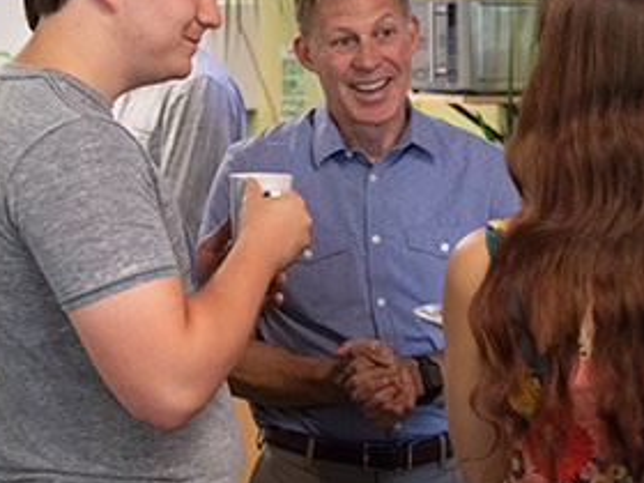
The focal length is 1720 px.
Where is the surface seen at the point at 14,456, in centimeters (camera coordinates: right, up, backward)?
(-33, -23, -187)

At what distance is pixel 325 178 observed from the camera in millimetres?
2713

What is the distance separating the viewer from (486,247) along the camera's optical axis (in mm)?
1836

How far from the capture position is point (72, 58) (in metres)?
1.83

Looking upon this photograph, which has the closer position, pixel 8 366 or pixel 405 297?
pixel 8 366

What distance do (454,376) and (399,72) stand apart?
87 centimetres

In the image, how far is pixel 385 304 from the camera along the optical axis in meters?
2.65

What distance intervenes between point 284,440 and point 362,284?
266 millimetres

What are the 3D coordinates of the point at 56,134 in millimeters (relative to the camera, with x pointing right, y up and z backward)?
(-267, 108, -1739)

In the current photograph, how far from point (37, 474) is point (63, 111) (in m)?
0.40

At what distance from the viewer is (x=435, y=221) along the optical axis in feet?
8.78

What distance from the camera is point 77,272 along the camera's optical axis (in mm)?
1697

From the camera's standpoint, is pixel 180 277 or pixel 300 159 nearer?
pixel 180 277

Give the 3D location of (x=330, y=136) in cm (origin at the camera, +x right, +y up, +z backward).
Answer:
(1, 17, -272)

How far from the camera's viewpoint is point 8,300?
1808 millimetres

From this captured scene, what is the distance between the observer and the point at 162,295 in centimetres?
170

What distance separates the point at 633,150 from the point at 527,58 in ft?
10.6

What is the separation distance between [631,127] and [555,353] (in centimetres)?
24

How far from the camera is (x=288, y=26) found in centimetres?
678

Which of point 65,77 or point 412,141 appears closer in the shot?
point 65,77

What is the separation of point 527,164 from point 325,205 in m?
0.91
